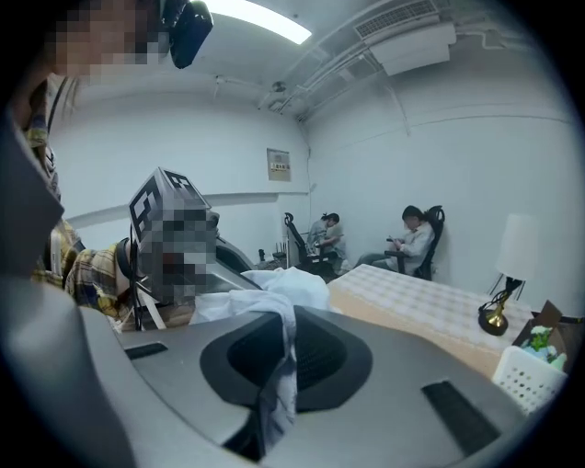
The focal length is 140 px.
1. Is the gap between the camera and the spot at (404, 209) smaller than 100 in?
Yes.
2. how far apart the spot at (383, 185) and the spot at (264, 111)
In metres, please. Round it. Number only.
2.09
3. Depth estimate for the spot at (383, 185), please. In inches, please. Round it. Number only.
55
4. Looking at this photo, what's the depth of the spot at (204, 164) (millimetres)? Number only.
1477
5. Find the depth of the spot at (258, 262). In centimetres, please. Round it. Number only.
207
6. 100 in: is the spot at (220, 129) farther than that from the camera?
No.
